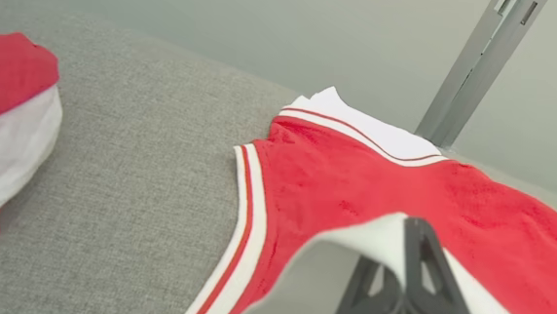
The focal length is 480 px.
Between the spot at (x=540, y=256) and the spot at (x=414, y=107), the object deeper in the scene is the spot at (x=414, y=107).
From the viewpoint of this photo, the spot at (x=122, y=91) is 33.5 centimeters away.
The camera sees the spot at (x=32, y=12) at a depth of 39.7 centimeters.
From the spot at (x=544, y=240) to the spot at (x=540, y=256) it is 1.8 centimeters.
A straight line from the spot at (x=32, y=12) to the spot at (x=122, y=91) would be 11.8 centimeters long.
